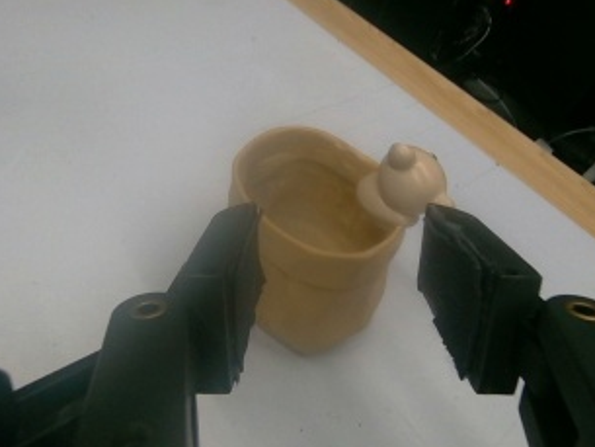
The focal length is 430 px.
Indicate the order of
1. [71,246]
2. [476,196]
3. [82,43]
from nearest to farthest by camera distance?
[71,246]
[476,196]
[82,43]

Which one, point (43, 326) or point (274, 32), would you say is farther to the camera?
point (274, 32)

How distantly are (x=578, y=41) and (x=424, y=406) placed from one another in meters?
1.580

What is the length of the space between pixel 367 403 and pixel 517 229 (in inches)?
6.97

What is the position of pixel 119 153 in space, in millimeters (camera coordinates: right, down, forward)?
(-113, -45, 272)

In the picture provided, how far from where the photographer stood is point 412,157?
156 millimetres

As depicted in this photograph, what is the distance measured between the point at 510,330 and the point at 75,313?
0.636 feet

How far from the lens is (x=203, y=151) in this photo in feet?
0.942

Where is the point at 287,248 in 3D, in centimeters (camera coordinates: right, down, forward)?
(-0.3, 0.9, 15.8)

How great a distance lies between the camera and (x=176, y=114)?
30.5cm

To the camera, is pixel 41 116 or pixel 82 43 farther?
pixel 82 43

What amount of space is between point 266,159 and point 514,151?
288mm

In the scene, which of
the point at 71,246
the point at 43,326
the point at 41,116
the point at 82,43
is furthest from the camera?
the point at 82,43

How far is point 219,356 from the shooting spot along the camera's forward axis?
76mm

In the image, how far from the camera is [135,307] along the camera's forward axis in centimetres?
7.1

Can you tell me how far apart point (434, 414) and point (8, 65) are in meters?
0.354

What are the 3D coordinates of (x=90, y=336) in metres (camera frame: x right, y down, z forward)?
(-0.095, 0.052, 0.197)

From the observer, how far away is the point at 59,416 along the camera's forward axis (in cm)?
6.2

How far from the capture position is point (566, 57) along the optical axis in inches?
54.89

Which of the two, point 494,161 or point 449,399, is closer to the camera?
point 449,399

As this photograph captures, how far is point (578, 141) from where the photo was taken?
1.500m

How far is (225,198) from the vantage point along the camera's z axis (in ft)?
0.868

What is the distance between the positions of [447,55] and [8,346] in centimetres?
189.1
